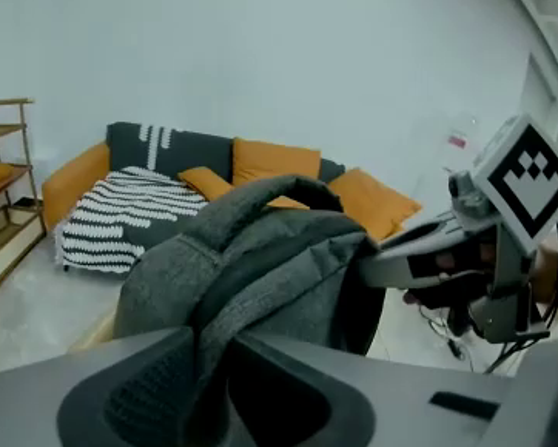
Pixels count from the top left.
1. Distance between the surface at [51, 76] and the surface at [390, 301] please
[meters]
Approximately 3.03 m.
2. Which of the surface at [415, 324] and the surface at [398, 352] is at the front, depth-wise?
The surface at [398, 352] is the nearer one.
3. does the surface at [124, 25] exceed 2 m in distance from the camera
no
4. Work out how far the surface at [406, 56] is from the camera's viewpoint. [meters]
Somewhere near 1.58 m.
5. What's the depth to the surface at [390, 301], in meters?
Roughly 1.84 m.
6. What's the distance to the surface at [210, 170] from the camera position, in meters?
Close to 1.51 m.
